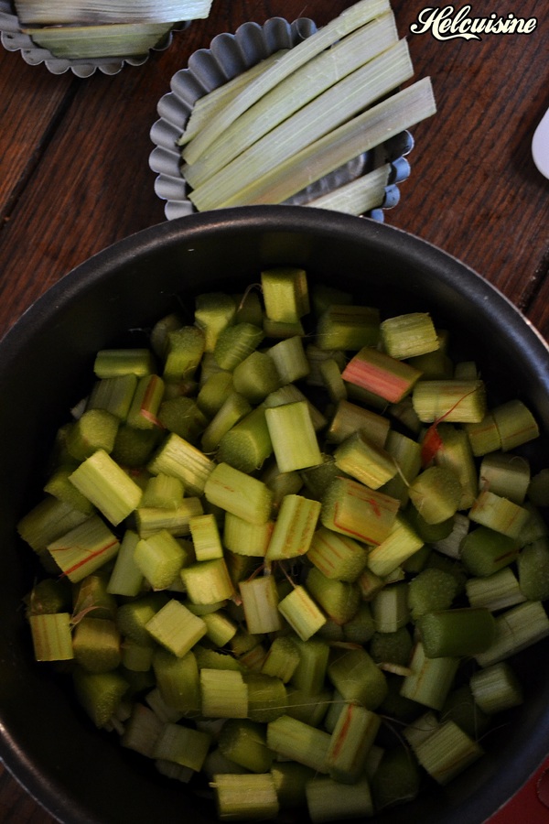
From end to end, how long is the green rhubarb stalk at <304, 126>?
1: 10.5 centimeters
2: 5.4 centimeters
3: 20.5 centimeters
1
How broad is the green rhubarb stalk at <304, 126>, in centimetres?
1.5 centimeters
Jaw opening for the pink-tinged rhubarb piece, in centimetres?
1.5 centimeters
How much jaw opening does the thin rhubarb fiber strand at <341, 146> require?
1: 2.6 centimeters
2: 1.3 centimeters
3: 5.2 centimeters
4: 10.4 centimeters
2
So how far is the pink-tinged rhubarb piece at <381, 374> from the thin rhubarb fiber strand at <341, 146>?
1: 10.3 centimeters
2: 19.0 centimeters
1
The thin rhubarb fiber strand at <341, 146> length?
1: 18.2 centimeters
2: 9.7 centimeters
2
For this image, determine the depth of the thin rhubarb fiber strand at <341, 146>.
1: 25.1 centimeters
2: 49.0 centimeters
2
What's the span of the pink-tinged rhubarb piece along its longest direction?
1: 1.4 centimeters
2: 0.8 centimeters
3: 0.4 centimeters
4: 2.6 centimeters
4
